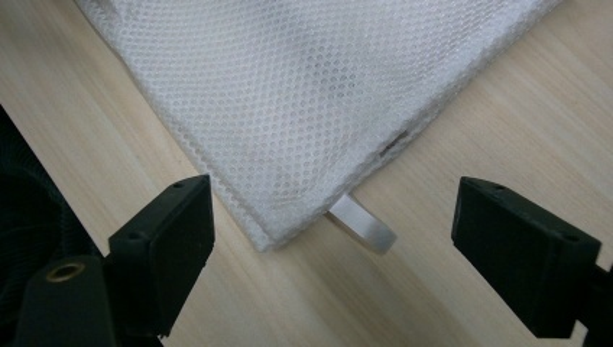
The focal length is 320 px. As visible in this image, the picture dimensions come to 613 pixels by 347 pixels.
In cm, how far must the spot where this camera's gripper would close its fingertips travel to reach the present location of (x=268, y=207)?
4.4

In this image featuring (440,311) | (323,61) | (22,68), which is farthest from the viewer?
(22,68)

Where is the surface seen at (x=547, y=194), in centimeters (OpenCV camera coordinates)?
(10.3, 0.9, 13.3)

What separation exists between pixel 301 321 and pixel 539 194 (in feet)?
0.38

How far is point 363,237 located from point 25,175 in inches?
7.83

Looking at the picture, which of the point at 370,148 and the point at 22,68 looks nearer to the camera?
the point at 370,148

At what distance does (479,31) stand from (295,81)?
0.292 ft

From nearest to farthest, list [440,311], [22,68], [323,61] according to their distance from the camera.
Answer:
1. [440,311]
2. [323,61]
3. [22,68]

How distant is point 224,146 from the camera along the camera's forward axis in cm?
15.4

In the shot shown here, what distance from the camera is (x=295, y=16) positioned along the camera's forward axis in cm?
16.0

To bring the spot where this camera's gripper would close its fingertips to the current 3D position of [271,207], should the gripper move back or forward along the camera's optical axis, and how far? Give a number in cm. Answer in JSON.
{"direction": "forward", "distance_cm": 3.4}

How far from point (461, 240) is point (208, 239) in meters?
0.07

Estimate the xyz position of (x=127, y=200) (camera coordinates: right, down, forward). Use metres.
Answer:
(-0.090, 0.014, 0.158)

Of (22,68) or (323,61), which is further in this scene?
(22,68)

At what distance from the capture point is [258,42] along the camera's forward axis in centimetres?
16.1

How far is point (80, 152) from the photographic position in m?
0.17

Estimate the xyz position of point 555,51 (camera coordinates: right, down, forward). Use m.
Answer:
(0.114, -0.056, 0.142)

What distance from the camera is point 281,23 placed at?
0.526 feet

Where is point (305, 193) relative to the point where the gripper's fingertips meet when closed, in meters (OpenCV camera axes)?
(-0.009, 0.003, 0.033)

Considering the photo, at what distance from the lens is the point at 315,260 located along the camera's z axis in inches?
5.57

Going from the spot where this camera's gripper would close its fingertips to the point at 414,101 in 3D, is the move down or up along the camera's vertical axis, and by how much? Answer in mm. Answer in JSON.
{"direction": "up", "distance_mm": 40}

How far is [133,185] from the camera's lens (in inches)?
6.26

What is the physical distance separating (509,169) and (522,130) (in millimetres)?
19

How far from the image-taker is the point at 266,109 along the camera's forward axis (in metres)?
0.15

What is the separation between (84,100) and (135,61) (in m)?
0.04

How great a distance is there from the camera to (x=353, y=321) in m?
0.14
